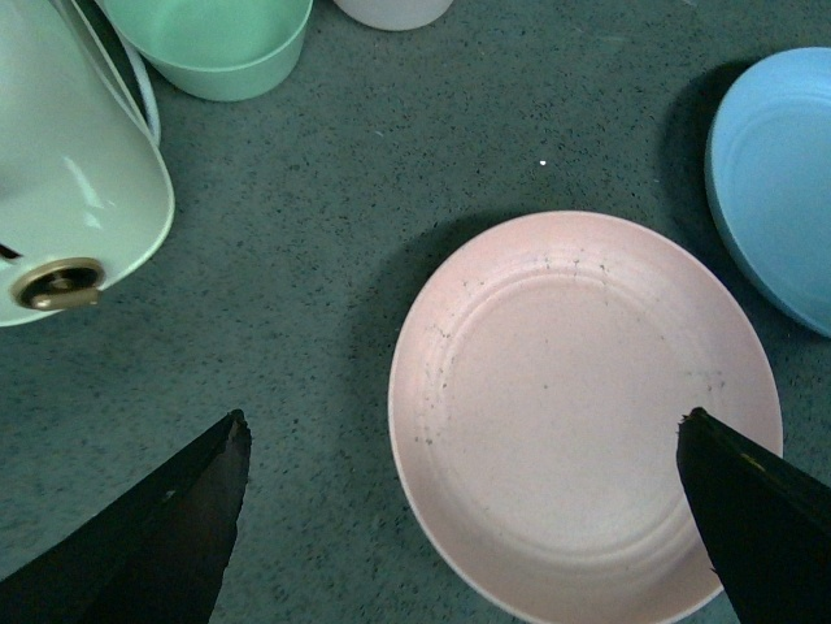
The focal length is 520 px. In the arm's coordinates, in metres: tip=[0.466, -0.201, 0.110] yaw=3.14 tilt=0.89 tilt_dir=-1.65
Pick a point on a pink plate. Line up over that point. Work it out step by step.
Pink plate: pixel (558, 347)
Going straight down, the gripper lands at: (391, 485)
Offset right in the picture ≈ 0.095 m
Offset up in the picture ≈ 0.078 m
Picture right, in the arm's axes = (cos(yaw), sin(yaw)) = (cos(3.14), sin(3.14)) = (-1.000, 0.002)
Picture up, in the arm's axes = (-sin(yaw), cos(yaw)) = (-0.002, -1.000)
Move = offset right × picture right + offset up × picture up = 0.095 × (-1.000, 0.002) + 0.078 × (-0.002, -1.000) = (-0.095, -0.078) m
Goal = tip + move = (0.466, -0.201) + (-0.095, -0.078) = (0.371, -0.279) m
Length of the move = √((-0.095)² + (-0.078)²) = 0.123 m
Lined up already (within 0.02 m)? 0.123 ≥ 0.02, so no
